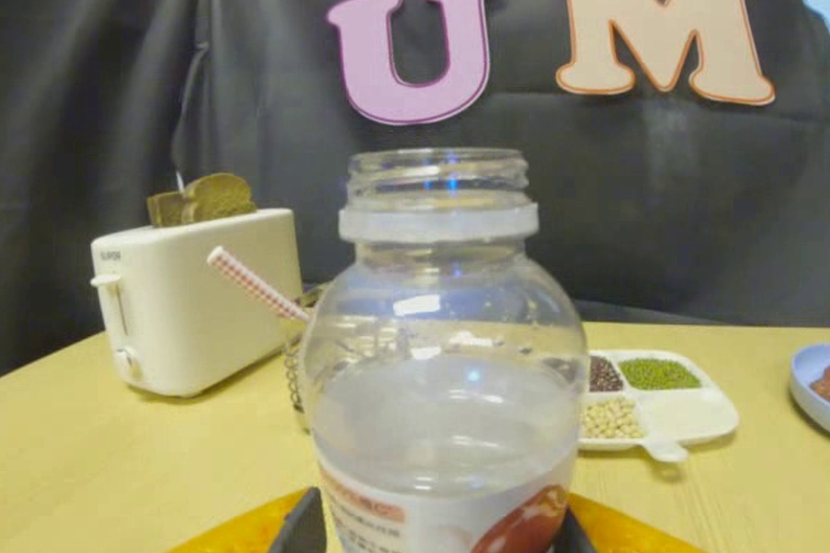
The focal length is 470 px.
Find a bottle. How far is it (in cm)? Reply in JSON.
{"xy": [443, 414], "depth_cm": 8.2}
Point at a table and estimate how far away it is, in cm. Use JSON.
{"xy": [98, 471], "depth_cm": 24.3}
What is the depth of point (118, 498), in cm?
21.8
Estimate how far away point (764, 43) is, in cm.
43.5
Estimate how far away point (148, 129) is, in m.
0.696
